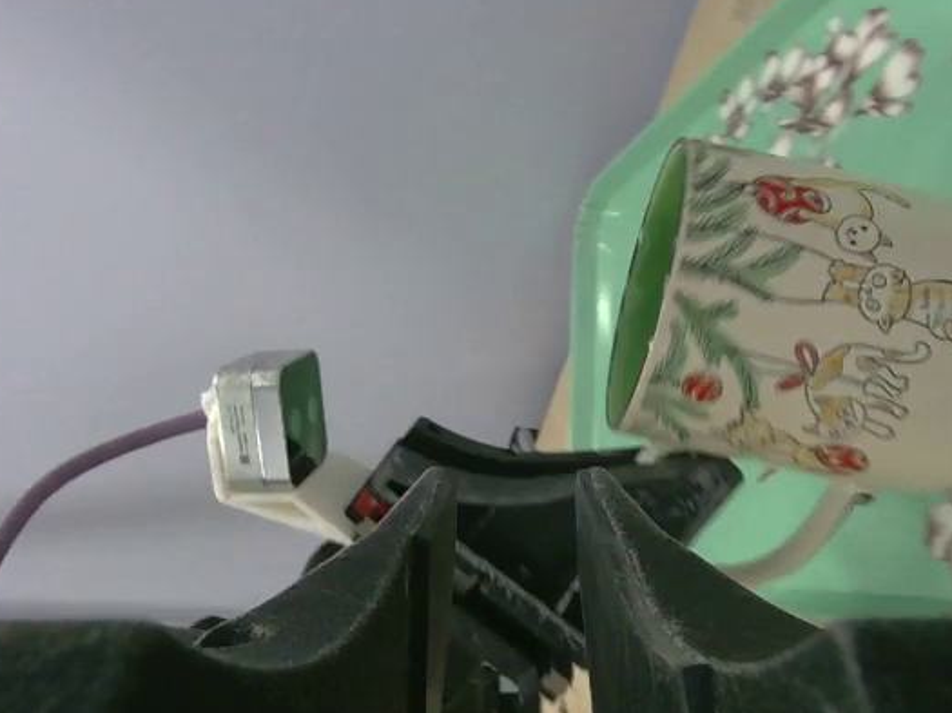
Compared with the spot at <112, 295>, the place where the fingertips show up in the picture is lower.
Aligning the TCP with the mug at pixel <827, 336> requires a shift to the right.
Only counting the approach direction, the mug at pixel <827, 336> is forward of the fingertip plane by 71 millimetres.
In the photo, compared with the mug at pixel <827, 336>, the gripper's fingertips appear lower.
